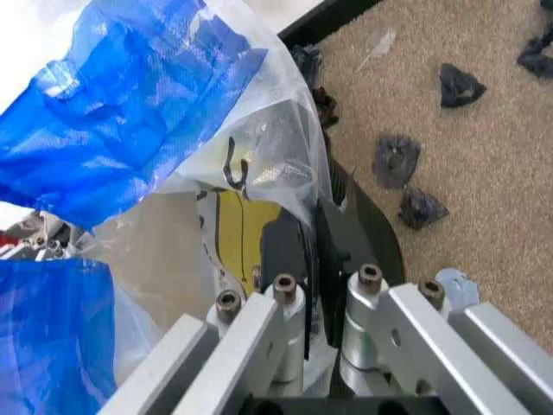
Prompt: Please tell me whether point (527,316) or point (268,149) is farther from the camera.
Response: point (527,316)

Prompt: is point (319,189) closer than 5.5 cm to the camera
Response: No

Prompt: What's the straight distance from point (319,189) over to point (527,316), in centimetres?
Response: 31.5

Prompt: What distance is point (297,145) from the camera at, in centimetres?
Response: 12.3

